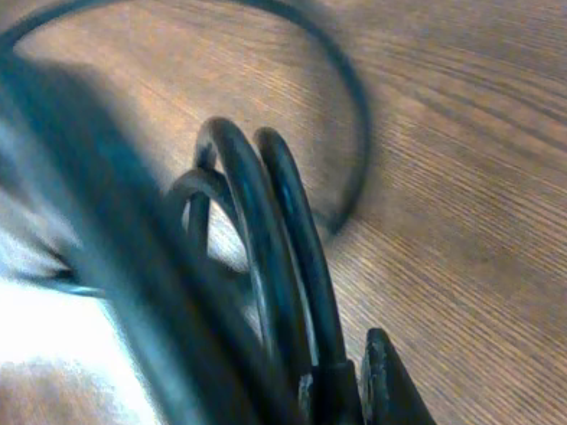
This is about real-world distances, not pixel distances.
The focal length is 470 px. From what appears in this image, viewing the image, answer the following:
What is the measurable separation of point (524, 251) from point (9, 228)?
0.39m

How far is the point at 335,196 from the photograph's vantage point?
9.59 inches

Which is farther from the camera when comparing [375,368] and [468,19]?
[468,19]

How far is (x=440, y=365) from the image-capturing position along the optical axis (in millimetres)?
186

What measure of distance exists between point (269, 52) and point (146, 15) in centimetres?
17.3

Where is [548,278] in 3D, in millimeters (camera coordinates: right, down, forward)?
(104, 26, 174)

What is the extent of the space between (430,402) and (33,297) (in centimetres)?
29.3

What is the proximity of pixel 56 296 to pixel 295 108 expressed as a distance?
0.693 ft

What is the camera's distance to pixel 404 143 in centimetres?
23.2

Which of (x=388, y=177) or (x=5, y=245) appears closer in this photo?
(x=388, y=177)

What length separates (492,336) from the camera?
0.18 metres

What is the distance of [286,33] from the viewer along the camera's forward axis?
0.31 meters

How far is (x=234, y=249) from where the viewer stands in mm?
267

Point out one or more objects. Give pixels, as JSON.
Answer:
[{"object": "black cable strand", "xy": [282, 249]}]

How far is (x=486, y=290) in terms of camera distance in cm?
18.6

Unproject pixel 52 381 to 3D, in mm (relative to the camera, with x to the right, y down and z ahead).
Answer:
(-144, 106, 313)

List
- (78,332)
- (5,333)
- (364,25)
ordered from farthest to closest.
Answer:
1. (5,333)
2. (78,332)
3. (364,25)

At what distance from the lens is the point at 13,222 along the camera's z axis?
40.6cm
